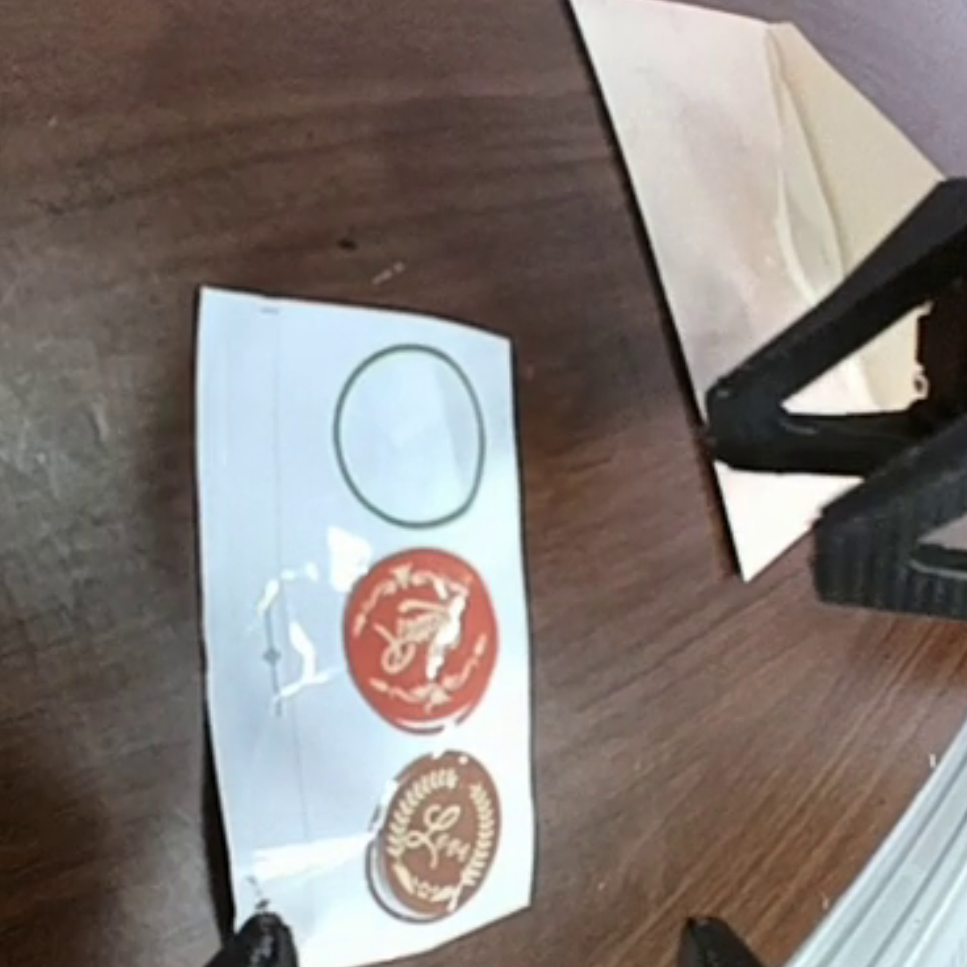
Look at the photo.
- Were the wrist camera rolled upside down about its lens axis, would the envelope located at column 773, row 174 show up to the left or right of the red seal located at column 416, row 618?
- left
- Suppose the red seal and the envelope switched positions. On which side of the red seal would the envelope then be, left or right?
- left
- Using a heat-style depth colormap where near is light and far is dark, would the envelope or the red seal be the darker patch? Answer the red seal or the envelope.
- the envelope
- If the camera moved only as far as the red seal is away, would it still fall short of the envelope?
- yes
